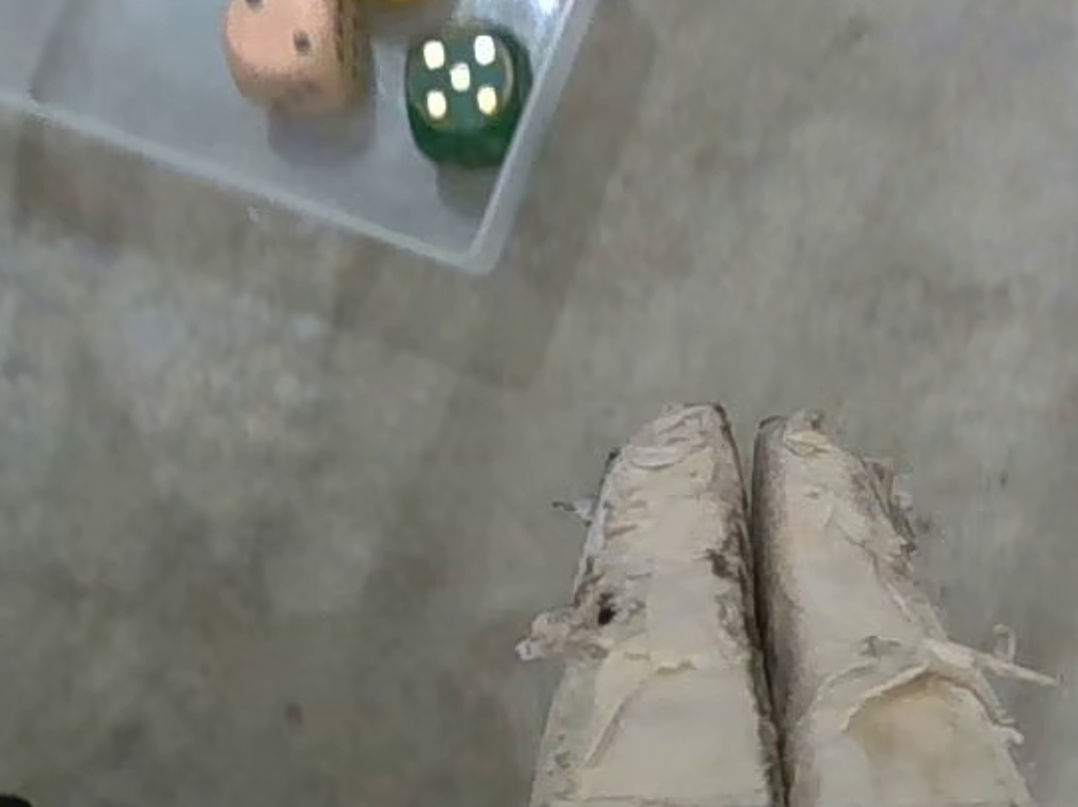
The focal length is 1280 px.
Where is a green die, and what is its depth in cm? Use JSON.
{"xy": [462, 62], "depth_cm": 53.6}
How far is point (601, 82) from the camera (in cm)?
58.6
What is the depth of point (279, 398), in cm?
59.3
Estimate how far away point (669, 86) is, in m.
0.58
